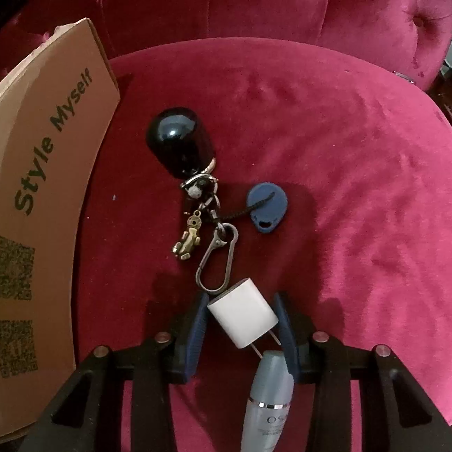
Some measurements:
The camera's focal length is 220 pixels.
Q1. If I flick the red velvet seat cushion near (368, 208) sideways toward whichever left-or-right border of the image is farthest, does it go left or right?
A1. left

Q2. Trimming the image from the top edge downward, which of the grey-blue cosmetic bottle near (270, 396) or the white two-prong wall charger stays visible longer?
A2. the grey-blue cosmetic bottle

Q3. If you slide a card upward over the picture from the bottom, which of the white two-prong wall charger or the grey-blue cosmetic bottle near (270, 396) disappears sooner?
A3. the grey-blue cosmetic bottle

